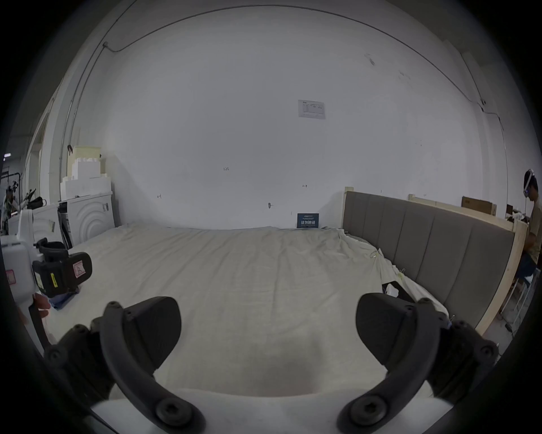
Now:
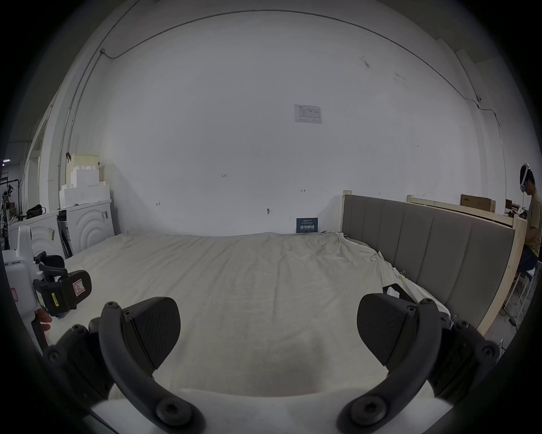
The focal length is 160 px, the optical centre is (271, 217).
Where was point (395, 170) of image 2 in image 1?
[397, 168]
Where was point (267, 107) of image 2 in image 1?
[270, 101]
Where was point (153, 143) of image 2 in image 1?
[156, 135]
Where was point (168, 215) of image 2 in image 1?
[169, 207]
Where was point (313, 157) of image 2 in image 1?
[315, 152]
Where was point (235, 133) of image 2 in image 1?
[238, 127]
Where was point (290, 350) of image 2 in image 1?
[288, 344]
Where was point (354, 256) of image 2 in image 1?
[354, 253]
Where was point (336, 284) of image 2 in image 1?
[336, 280]
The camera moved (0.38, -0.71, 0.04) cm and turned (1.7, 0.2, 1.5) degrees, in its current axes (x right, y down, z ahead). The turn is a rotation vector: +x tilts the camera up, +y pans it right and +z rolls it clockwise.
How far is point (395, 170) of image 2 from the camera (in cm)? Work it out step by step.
Same point in image 1: (397, 168)
Lens distortion: too large to triangulate
Depth by eye ~ 118.1 cm
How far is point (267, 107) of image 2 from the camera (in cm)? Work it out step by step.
Same point in image 1: (270, 101)
Lens distortion: too large to triangulate
Depth by eye ~ 107.4 cm
